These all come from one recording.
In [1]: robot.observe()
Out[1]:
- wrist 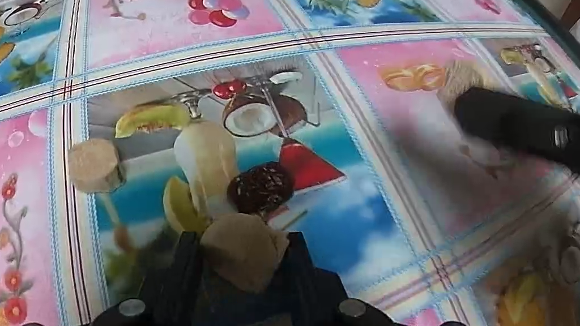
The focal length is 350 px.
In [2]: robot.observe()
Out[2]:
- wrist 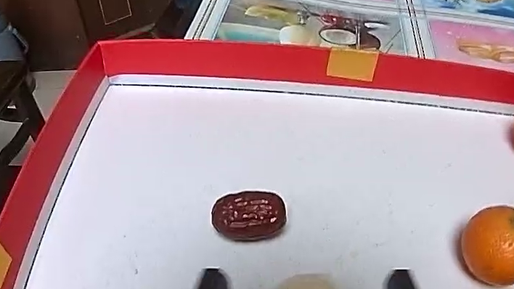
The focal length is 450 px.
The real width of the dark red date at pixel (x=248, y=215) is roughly 0.7 in.
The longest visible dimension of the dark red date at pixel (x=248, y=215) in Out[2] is 1.1 in.
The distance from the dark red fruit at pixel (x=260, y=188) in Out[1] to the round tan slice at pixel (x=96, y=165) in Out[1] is 2.6 in.
